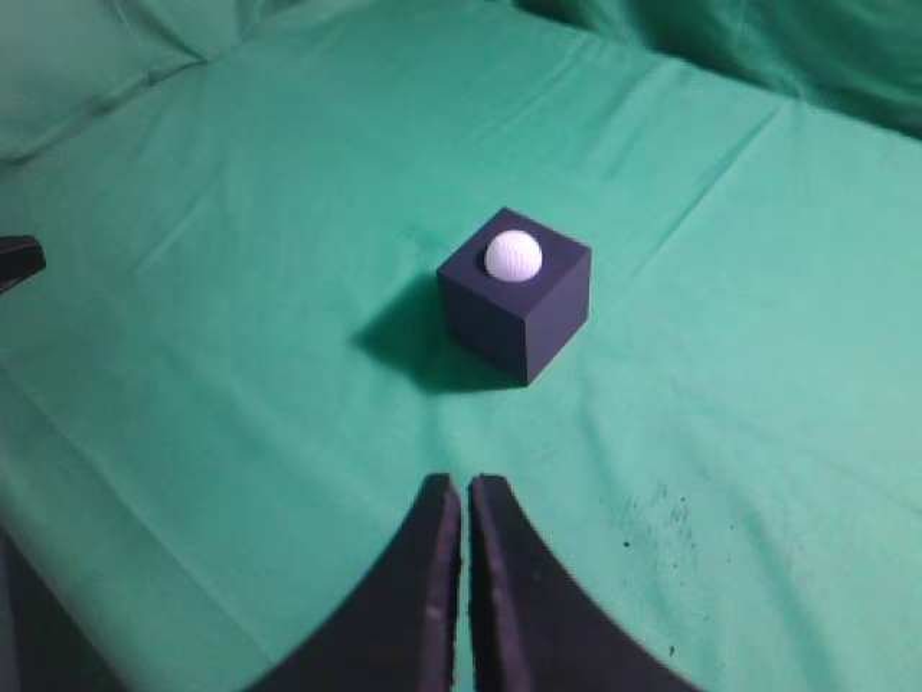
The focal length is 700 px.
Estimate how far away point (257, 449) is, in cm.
52.3
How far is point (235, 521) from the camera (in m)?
0.488
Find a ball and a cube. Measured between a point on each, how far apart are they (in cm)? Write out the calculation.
Ball: at (515, 255), depth ≈ 49.0 cm
Cube: at (527, 312), depth ≈ 47.0 cm
Offset across the image ≈ 4.0 cm
Depth offset = 49.0 − 47.0 = 2.0 cm
Straight-line distance = √(offset across the image² + depth offset²) = √(4.0² + 2.0²) = 4.5 cm
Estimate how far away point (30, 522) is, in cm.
50.7
